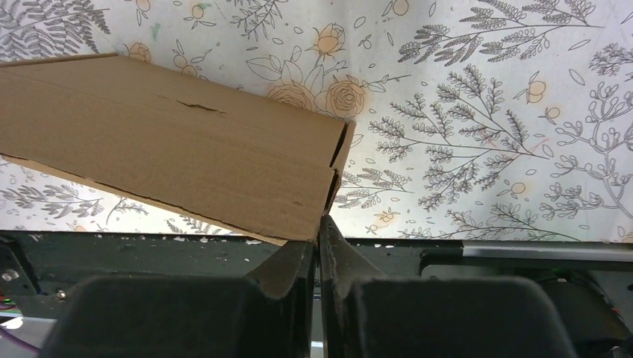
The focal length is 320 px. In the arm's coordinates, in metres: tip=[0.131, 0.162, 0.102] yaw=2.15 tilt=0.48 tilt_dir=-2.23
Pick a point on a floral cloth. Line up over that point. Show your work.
Floral cloth: at (480, 86)
Going straight down, the gripper lands at: (341, 151)
Offset right in the picture ~ 0.088 m
Offset up in the picture ~ 0.049 m
Picture right, in the arm's axes = (cos(yaw), sin(yaw)) = (cos(2.15), sin(2.15)) = (-0.547, 0.837)
Picture up, in the arm's axes = (-sin(yaw), cos(yaw)) = (-0.837, -0.547)
Move = offset right * picture right + offset up * picture up = 0.088 * (-0.547, 0.837) + 0.049 * (-0.837, -0.547) = (-0.089, 0.047) m
Goal = tip + move = (0.131, 0.162) + (-0.089, 0.047) = (0.042, 0.209) m
Distance to move = sqrt((-0.089)**2 + 0.047**2) = 0.101 m
Already lined up (within 0.02 m)? 0.101 >= 0.02, so no
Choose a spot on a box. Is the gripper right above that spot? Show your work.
Box: at (185, 145)
Going straight down, the gripper lands at: (341, 151)
Offset right in the picture ~ -0.054 m
Offset up in the picture ~ 0.039 m
Picture right, in the arm's axes = (cos(yaw), sin(yaw)) = (cos(2.15), sin(2.15)) = (-0.547, 0.837)
Picture up, in the arm's axes = (-sin(yaw), cos(yaw)) = (-0.837, -0.547)
Move = offset right * picture right + offset up * picture up = -0.054 * (-0.547, 0.837) + 0.039 * (-0.837, -0.547) = (-0.003, -0.067) m
Goal = tip + move = (0.131, 0.162) + (-0.003, -0.067) = (0.128, 0.095) m
Distance to move = sqrt((-0.003)**2 + (-0.067)**2) = 0.067 m
Lined up (within 0.02 m)? 0.067 >= 0.02, so no
